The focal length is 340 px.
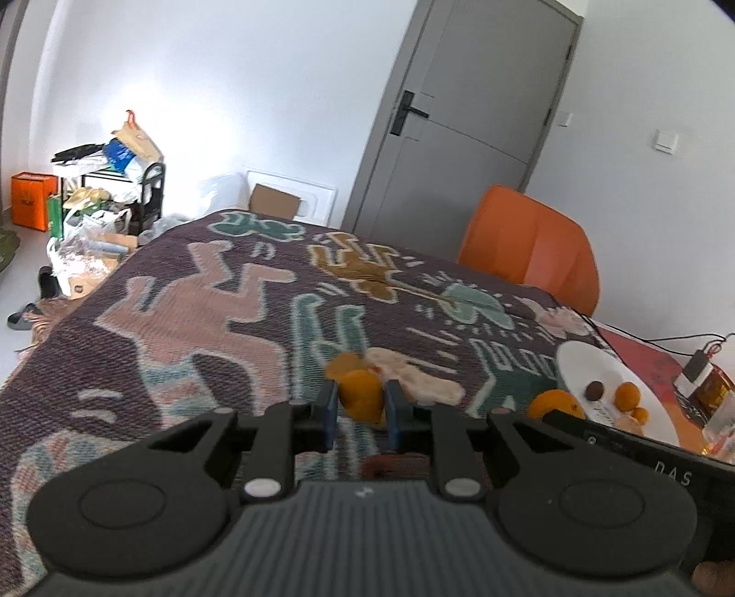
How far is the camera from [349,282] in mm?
394

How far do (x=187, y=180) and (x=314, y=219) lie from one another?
726 millimetres

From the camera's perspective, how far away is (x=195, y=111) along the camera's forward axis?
1361 millimetres

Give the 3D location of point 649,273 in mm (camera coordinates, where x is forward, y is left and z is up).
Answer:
(844, -962, 115)

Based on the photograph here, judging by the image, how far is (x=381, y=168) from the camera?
1.59 m

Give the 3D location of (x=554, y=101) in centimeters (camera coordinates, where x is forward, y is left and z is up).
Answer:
(139.3, -103.9, 111.7)

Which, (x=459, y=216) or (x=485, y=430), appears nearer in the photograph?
(x=485, y=430)

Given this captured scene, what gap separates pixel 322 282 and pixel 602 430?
30.2 cm

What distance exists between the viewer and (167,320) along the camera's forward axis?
9.47 inches

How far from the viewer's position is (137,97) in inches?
49.59

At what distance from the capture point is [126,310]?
23.2 centimetres

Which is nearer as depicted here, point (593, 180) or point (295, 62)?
point (593, 180)

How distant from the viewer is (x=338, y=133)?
1.50 m

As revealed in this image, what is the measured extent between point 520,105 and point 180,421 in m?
1.92

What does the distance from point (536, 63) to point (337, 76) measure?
3.470 feet

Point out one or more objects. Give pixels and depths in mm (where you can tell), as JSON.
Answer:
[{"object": "small orange fruit", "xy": [362, 398], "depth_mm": 137}, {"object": "white plate", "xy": [584, 368], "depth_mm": 354}, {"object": "peeled segment", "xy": [414, 377], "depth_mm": 258}, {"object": "glass jar", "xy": [721, 413]}, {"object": "patterned cloth", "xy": [193, 322], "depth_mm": 251}]

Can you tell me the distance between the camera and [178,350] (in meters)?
0.22

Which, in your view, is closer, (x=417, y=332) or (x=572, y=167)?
(x=417, y=332)
